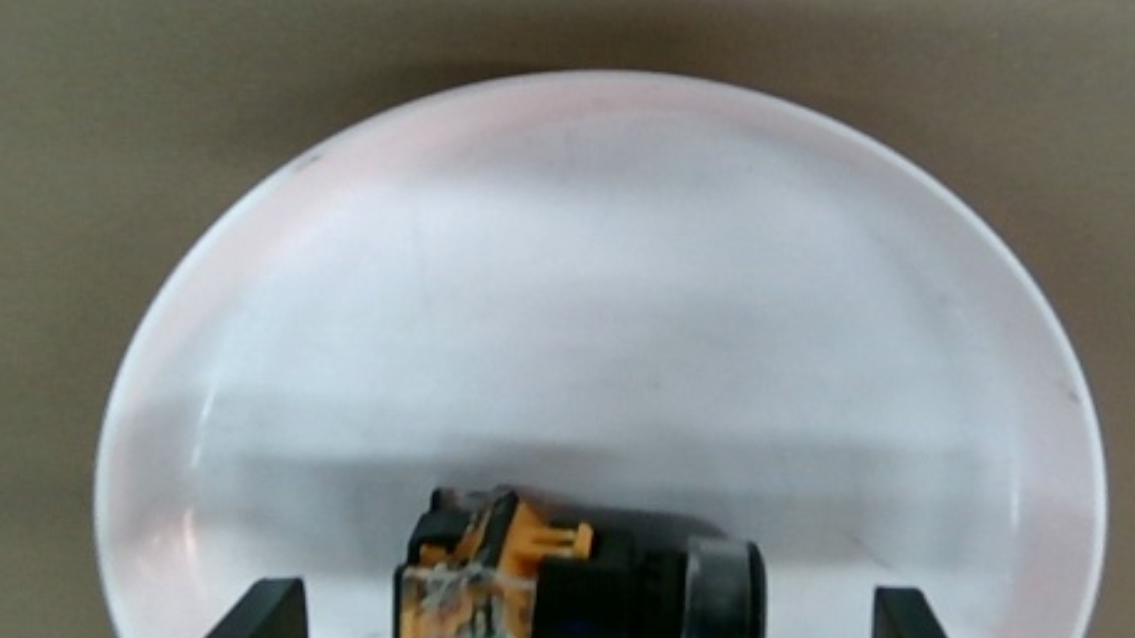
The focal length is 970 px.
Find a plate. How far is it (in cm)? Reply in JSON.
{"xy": [619, 291], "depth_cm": 17.9}
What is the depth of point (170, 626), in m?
0.184
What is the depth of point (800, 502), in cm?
19.4
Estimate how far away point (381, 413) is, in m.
0.185
